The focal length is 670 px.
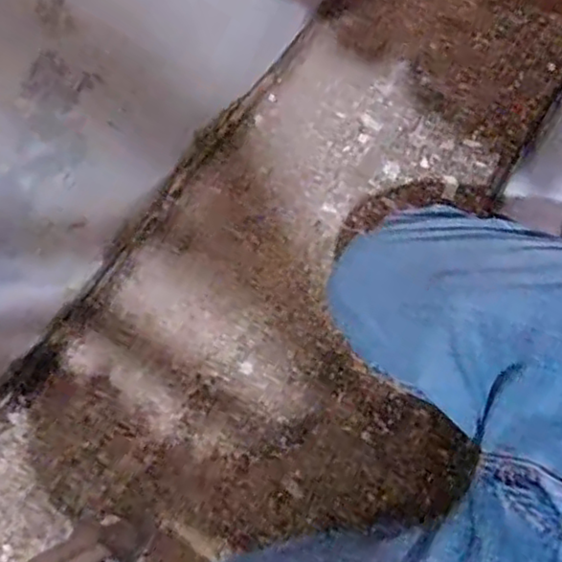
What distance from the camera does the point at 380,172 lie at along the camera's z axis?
78.7 cm

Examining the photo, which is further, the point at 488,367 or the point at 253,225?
the point at 253,225

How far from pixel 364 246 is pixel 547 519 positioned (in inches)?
10.01

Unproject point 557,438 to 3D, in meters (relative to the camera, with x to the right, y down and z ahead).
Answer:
(0.175, 0.098, 0.420)

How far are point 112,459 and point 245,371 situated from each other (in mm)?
159

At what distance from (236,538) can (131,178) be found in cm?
36.1

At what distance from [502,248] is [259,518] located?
35.9 cm

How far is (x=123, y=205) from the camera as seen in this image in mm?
654

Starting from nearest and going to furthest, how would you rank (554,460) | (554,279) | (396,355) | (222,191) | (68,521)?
(554,460), (554,279), (396,355), (68,521), (222,191)

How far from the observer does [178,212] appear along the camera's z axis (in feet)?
2.511

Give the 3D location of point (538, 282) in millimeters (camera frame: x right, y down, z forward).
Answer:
(182, 1, 463)

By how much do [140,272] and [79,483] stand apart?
0.735 ft

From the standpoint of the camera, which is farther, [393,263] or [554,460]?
[393,263]

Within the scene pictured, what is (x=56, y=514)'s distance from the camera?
0.705 metres

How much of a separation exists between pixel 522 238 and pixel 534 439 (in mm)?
163

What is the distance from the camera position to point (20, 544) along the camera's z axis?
0.702m

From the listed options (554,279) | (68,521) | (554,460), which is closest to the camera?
(554,460)

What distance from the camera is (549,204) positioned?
0.718 meters

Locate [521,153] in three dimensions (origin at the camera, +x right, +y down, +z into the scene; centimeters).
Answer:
(27.9, -14.8, 74.9)

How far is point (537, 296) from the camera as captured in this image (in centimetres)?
45.6

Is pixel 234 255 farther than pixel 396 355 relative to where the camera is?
Yes

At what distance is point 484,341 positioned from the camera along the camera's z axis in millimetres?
467

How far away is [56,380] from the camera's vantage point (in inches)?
29.17
